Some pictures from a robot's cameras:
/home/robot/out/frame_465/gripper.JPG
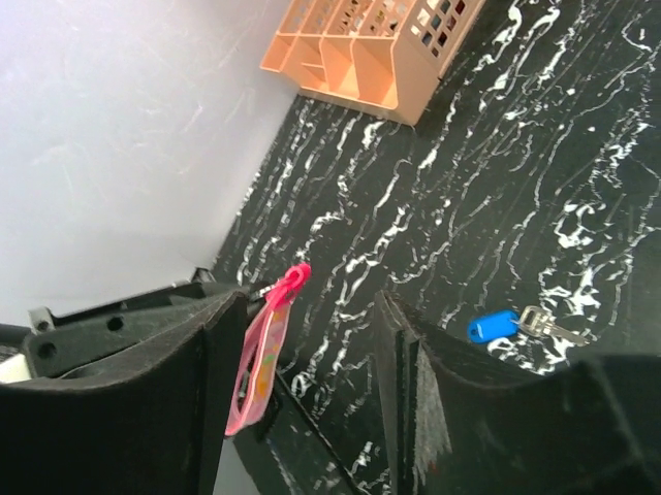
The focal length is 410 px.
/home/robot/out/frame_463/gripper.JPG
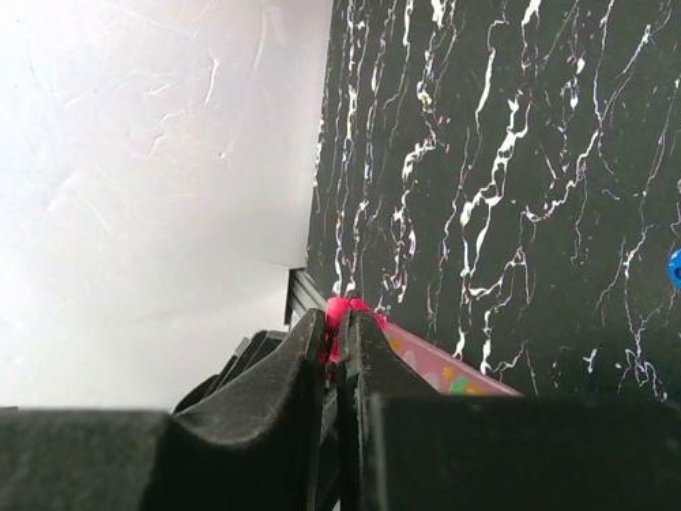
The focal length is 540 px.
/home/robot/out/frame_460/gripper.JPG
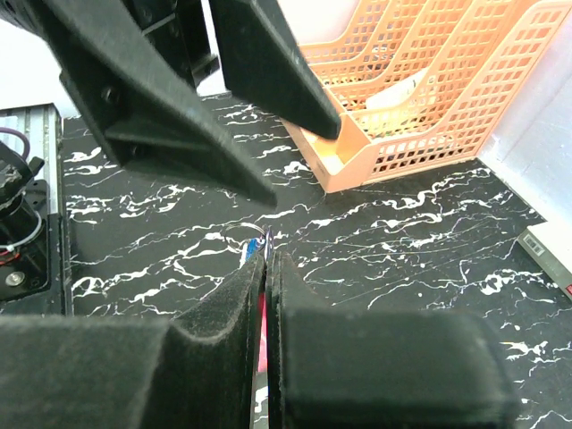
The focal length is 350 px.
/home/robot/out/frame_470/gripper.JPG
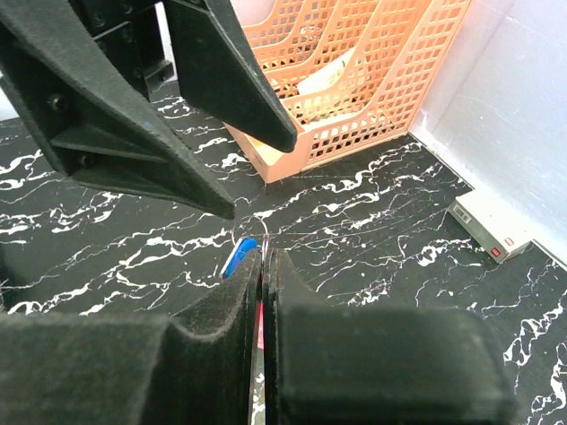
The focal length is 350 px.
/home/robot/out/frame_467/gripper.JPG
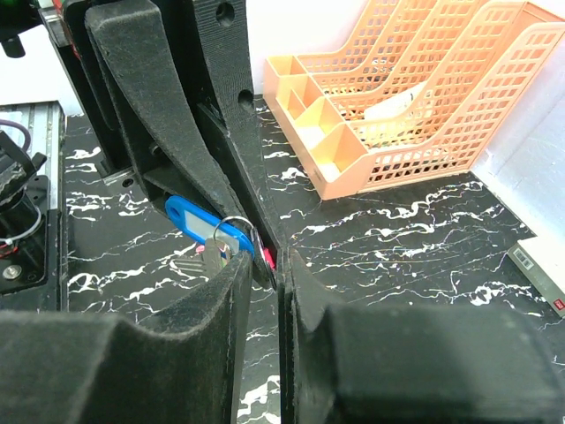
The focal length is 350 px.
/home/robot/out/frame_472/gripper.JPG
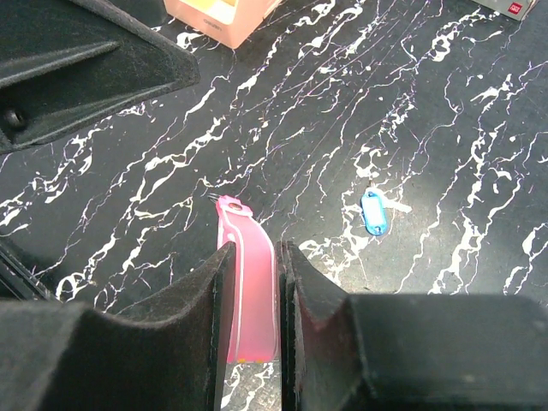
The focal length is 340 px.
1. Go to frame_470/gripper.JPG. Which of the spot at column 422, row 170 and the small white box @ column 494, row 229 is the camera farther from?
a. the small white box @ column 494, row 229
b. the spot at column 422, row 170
b. the spot at column 422, row 170
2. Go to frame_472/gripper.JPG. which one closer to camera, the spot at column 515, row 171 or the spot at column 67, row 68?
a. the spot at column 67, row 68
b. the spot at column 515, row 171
a. the spot at column 67, row 68
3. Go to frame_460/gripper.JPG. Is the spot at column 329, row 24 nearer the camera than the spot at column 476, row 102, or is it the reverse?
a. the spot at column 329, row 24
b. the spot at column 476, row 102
b. the spot at column 476, row 102
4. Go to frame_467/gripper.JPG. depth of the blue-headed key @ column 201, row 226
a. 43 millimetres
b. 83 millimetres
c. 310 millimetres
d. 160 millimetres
d. 160 millimetres
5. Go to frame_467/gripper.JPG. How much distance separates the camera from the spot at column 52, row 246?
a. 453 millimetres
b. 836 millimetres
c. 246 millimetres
a. 453 millimetres
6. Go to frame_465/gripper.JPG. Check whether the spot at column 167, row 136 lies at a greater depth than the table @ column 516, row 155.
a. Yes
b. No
a. Yes
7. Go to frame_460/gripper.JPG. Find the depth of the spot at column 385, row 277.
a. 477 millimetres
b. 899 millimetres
a. 477 millimetres
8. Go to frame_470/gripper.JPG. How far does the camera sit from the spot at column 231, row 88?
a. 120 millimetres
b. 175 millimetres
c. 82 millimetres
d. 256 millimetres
b. 175 millimetres
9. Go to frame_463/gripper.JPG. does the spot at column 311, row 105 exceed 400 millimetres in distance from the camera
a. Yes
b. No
a. Yes
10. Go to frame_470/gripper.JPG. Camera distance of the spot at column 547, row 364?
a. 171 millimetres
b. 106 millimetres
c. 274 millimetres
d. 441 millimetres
d. 441 millimetres
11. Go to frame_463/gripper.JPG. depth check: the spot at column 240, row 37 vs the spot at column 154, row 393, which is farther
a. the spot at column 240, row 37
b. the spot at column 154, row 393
b. the spot at column 154, row 393
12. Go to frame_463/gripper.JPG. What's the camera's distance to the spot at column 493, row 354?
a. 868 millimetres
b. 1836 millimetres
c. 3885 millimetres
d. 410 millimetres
d. 410 millimetres
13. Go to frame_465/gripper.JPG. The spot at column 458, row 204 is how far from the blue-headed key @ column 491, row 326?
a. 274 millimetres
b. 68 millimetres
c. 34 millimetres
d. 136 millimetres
d. 136 millimetres
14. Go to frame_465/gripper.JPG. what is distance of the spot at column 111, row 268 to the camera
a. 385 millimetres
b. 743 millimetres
b. 743 millimetres
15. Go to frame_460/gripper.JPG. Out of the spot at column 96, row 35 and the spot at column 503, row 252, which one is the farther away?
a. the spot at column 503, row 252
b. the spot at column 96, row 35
a. the spot at column 503, row 252
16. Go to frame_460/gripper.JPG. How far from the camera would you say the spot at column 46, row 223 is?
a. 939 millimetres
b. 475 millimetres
b. 475 millimetres
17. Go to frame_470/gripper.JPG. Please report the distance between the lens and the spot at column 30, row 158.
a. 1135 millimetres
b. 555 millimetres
b. 555 millimetres
